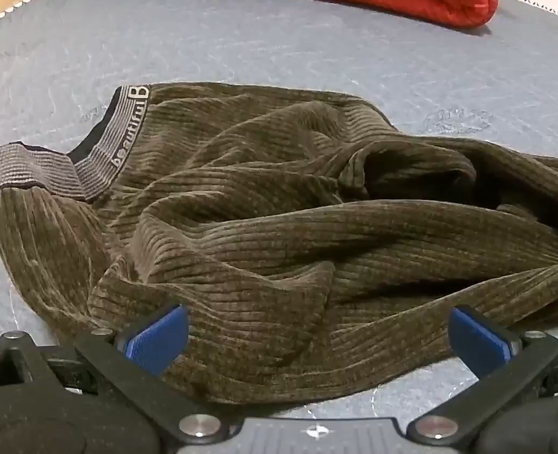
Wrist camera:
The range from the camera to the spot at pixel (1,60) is 638 millimeters.
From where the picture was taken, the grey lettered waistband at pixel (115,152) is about 389 millimeters away.
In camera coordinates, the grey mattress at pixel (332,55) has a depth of 627 millimeters.
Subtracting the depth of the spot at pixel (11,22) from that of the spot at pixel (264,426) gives -714 millimeters.
